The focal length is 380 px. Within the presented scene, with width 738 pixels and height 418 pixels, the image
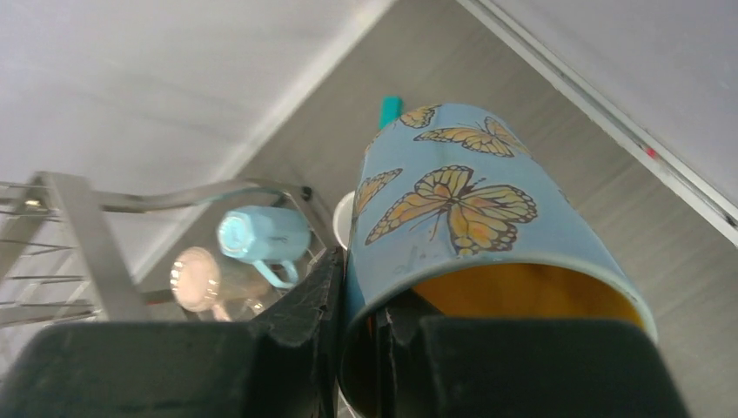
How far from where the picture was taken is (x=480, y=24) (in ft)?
1.734

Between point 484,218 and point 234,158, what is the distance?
0.663m

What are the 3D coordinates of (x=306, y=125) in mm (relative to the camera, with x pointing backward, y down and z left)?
(-636, -148, 97)

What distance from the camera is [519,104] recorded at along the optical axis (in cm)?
49.9

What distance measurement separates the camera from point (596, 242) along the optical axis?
93mm

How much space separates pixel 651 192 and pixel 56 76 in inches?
27.23

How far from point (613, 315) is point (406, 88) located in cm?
51.2

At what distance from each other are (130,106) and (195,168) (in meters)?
0.173

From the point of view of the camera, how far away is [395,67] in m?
0.577

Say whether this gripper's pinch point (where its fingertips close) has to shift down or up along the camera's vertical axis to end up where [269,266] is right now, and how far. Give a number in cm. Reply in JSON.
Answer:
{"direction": "down", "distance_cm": 5.4}

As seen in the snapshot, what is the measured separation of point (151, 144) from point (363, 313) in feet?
1.935

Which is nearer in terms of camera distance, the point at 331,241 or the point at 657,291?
the point at 657,291

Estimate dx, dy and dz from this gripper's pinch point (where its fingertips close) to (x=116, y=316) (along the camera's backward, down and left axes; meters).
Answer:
(-0.095, 0.049, 0.160)

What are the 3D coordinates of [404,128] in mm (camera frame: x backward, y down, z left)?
(-148, -34, -16)

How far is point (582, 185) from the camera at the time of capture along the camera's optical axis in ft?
1.508

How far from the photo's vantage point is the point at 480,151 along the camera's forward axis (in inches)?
4.64

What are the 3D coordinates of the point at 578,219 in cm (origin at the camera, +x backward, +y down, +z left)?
(-9.9, 0.2, -5.6)

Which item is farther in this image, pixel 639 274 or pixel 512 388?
pixel 639 274

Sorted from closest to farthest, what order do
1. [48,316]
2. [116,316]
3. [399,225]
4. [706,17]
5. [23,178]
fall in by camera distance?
[399,225] < [116,316] < [706,17] < [48,316] < [23,178]

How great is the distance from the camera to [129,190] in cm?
60.7

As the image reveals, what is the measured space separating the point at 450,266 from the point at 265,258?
437mm

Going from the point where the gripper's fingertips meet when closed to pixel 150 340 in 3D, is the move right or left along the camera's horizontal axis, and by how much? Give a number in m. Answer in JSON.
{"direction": "left", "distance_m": 0.016}

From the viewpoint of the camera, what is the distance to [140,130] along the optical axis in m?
0.537

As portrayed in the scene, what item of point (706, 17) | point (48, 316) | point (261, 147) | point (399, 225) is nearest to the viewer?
point (399, 225)

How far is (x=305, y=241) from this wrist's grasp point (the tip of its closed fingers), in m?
0.404

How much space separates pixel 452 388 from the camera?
0.032 meters

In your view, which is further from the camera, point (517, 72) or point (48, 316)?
point (517, 72)
